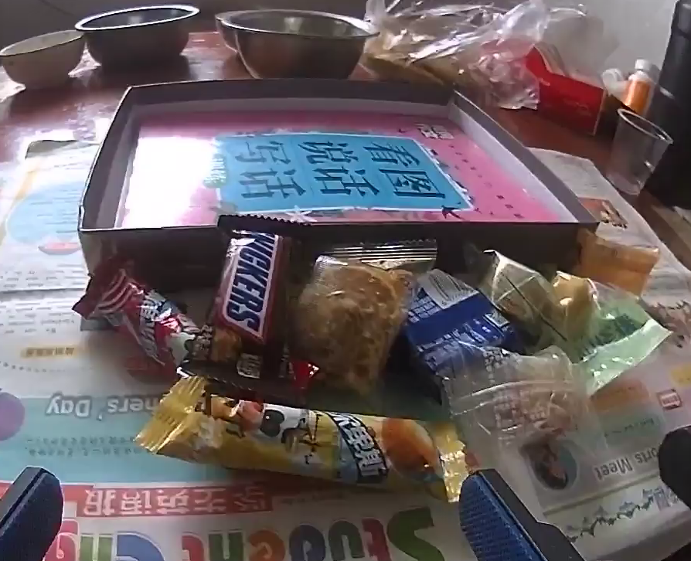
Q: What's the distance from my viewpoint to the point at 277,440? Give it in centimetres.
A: 14.9 centimetres
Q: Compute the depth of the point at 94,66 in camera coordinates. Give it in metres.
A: 0.545 metres
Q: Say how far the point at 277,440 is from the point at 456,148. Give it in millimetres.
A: 324 millimetres
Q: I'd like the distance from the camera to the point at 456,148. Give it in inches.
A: 15.7 inches
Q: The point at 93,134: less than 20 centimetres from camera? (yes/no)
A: no
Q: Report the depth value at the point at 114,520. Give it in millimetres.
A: 139 millimetres
